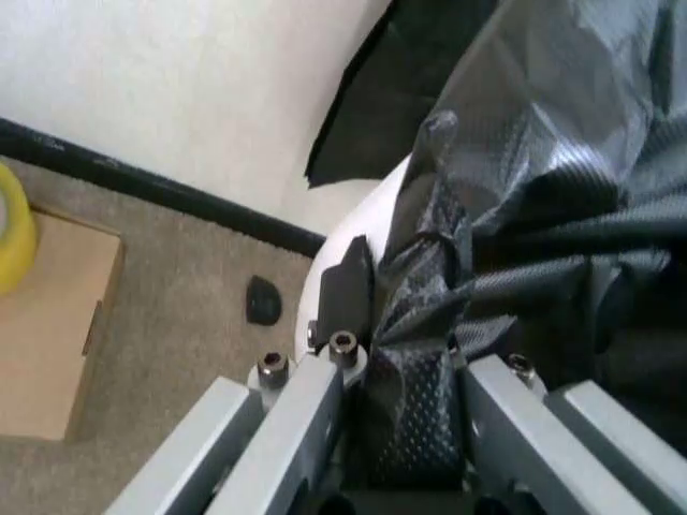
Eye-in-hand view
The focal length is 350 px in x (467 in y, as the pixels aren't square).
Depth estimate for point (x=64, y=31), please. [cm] Estimated at 33.9 cm.
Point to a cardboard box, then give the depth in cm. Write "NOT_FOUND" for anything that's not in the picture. (x=48, y=323), 36.9 cm
